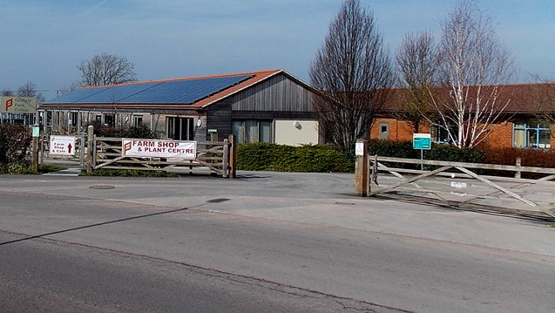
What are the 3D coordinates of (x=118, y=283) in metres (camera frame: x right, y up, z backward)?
(-1.95, -1.56, -7.60)

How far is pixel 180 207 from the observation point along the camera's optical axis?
49.6ft

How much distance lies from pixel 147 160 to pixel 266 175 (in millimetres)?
5737

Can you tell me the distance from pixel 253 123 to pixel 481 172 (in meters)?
14.3

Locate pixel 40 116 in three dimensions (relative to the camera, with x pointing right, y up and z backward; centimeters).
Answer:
(-2202, 372, -5748)

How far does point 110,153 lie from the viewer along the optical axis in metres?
23.7

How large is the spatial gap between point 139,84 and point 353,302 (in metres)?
47.9

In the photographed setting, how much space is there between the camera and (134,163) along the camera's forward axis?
23.4 m

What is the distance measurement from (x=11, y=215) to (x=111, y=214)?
79.8 inches

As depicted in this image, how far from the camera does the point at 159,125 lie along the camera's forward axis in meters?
38.8

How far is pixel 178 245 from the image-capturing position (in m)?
10.2

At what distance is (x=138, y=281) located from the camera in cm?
776

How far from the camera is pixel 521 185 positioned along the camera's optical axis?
569 inches

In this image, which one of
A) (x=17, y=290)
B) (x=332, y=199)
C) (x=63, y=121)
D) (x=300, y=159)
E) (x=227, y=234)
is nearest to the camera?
(x=17, y=290)

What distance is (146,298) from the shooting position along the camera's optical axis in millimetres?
6978

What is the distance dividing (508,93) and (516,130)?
267cm

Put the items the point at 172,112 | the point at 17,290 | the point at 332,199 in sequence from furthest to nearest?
the point at 172,112
the point at 332,199
the point at 17,290

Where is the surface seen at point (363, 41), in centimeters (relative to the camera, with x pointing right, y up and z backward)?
(460, 614, -3300)

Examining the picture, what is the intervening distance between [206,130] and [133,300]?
2879 cm

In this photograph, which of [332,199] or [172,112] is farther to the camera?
[172,112]

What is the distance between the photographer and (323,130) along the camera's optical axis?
3597cm

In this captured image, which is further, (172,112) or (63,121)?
(63,121)

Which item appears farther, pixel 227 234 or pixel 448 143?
pixel 448 143
